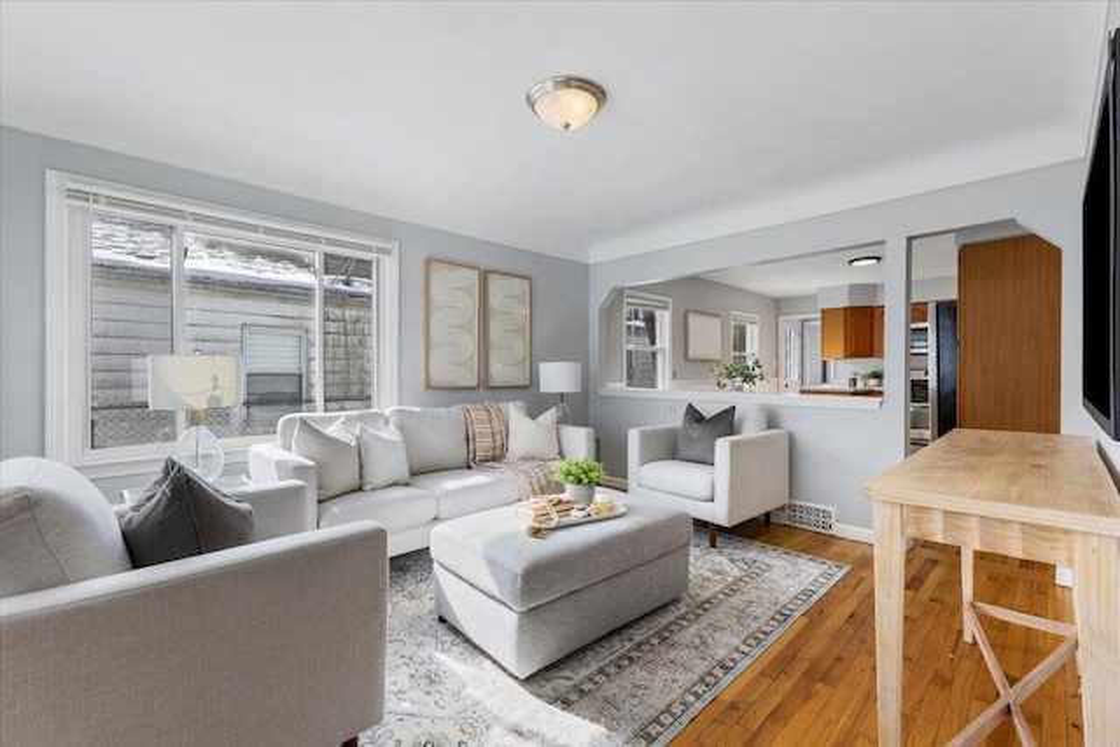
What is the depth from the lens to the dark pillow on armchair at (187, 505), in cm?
131.0
